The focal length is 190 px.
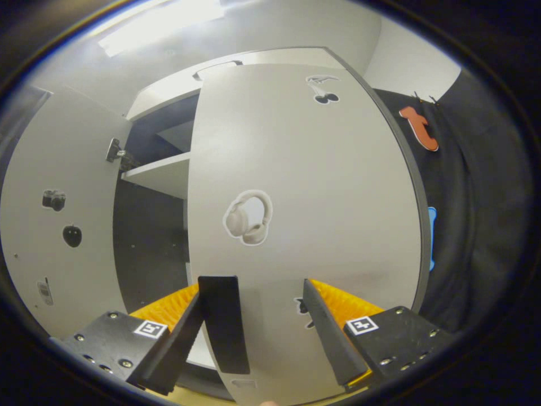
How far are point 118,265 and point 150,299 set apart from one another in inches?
4.89

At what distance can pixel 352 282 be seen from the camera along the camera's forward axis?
14.2 cm

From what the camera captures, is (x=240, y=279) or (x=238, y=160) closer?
(x=240, y=279)

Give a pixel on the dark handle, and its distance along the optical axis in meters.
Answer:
(223,325), 0.115 meters

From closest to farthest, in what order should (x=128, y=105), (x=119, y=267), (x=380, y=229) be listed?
(x=380, y=229)
(x=119, y=267)
(x=128, y=105)

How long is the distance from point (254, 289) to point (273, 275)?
2.4 cm

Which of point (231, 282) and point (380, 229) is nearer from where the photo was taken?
point (231, 282)

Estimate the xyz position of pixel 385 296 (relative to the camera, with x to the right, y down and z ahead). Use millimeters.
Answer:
(121, 106, 133)

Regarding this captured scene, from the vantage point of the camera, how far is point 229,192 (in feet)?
0.570

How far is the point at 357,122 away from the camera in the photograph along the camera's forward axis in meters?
0.182

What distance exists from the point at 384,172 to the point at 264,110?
0.160 m

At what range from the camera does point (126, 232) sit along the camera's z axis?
0.866 ft

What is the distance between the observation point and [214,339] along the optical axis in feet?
0.358

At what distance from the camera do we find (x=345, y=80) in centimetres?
20.5

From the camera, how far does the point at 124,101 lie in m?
0.260

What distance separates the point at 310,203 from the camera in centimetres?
16.4

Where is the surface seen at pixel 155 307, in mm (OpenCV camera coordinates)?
(-76, 80, 84)

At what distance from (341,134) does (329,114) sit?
0.035 metres
